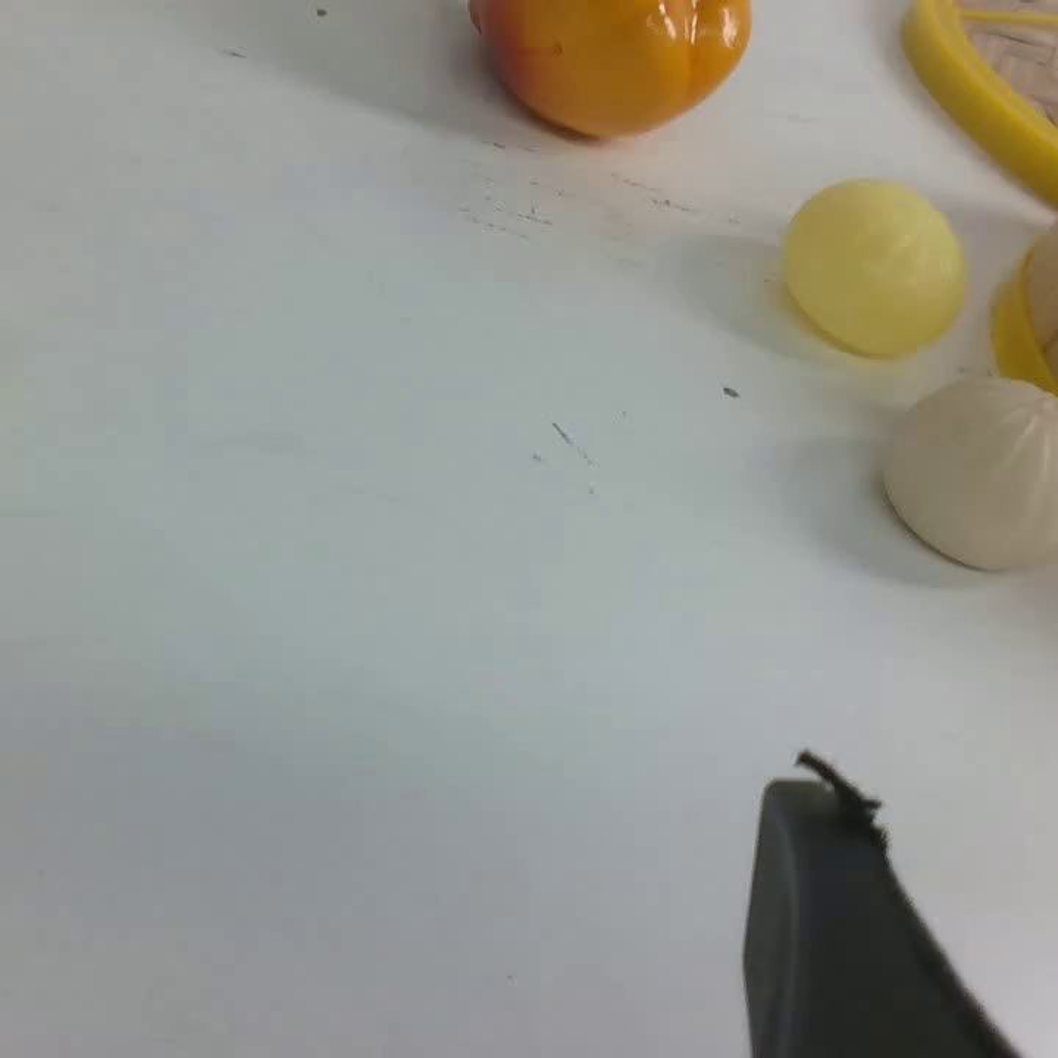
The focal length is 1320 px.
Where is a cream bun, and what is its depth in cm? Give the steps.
Pixel: (992, 473)
Edge pixels: (931, 394), (1054, 555)
Apparent size = sqrt((1054 - 931)^2 + (555 - 394)^2) = 203 px
True size: about 4.9 cm
Depth = focal length * true size / apparent size = 1320 * 4.9 / 203 = 31.9 cm
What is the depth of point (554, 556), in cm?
28.6
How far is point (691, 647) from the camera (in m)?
0.282
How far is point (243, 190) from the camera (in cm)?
33.8
